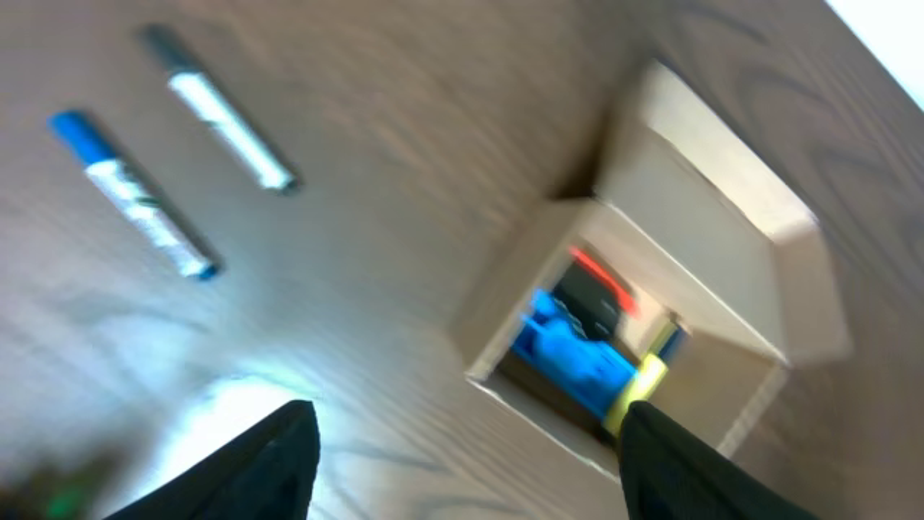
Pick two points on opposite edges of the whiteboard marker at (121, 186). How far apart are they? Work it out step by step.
Physical size ≈ 14.2 cm
Endpoints: (58, 114), (203, 279)
Size in pixels = √((203 − 58)² + (279 − 114)²) = 220 px
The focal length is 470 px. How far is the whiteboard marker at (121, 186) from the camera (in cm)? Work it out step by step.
Distance = focal length × physical size / size in pixels = 470 × 14.2 / 220 = 30.3 cm
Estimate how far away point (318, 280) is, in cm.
35.8
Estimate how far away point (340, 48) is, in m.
0.34
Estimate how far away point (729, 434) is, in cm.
33.1
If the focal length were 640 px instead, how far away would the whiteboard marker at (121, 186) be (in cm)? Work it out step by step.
Distance = focal length × physical size / size in pixels = 640 × 14.2 / 220 = 41.3 cm
